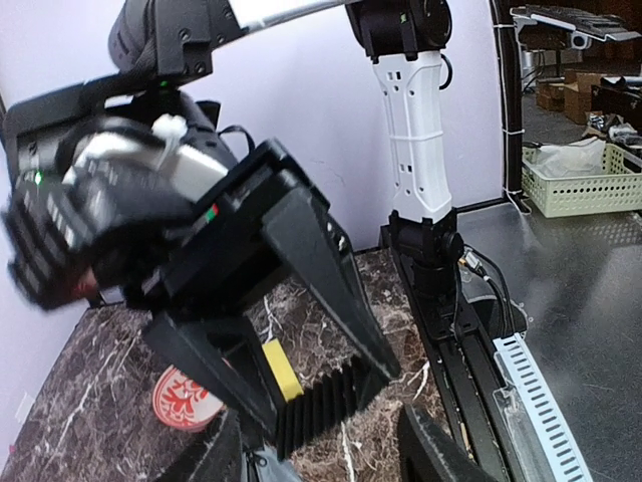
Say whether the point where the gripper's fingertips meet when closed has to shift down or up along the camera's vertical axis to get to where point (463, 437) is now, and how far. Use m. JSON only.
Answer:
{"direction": "down", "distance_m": 0.155}

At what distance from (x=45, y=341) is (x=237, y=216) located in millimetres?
743

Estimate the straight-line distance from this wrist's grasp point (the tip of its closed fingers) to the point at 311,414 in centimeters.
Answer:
3.1

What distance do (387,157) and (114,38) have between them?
522mm

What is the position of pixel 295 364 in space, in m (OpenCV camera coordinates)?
(-0.024, 0.166, 0.452)

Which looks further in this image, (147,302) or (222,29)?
(222,29)

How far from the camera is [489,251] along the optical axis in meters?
0.53

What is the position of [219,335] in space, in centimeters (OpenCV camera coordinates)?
(-4.2, 4.2, 14.6)

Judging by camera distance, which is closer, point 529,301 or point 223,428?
point 223,428

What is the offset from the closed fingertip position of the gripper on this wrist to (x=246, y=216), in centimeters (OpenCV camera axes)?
(-2.7, -6.4, 3.3)

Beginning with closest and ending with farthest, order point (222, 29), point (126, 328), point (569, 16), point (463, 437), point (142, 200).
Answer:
point (142, 200), point (222, 29), point (463, 437), point (569, 16), point (126, 328)

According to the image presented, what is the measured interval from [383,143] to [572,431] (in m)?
0.53

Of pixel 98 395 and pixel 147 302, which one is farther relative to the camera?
pixel 98 395

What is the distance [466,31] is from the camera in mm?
485

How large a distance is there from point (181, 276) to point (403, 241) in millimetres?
335

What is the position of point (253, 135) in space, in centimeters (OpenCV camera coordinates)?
(-10.5, -19.0, 58.5)

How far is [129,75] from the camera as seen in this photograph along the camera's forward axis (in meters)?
0.15

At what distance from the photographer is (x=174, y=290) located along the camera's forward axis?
0.13m

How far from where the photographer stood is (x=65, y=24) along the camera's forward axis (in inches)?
17.74

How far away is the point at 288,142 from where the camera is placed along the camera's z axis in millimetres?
594

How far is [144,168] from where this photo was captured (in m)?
0.08

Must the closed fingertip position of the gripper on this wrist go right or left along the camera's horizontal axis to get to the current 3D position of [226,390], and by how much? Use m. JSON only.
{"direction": "left", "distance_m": 0.037}

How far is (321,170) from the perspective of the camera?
624mm

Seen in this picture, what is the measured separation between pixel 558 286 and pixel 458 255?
0.611 ft

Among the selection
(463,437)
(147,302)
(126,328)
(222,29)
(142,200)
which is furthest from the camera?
(126,328)

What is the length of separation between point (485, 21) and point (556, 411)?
0.61m

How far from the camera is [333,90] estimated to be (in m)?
0.55
